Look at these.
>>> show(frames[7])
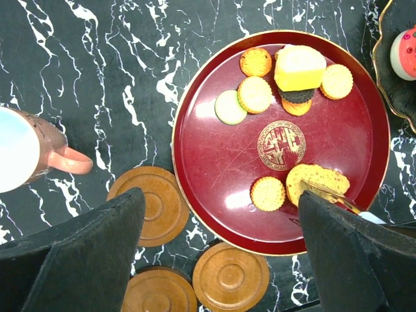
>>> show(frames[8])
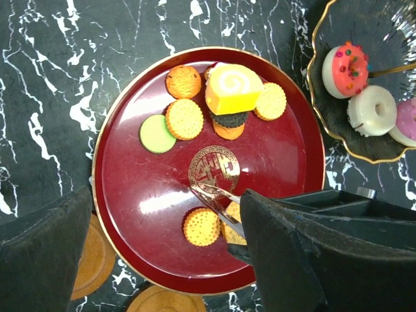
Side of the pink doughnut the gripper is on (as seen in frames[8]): left
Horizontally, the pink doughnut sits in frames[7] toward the right.
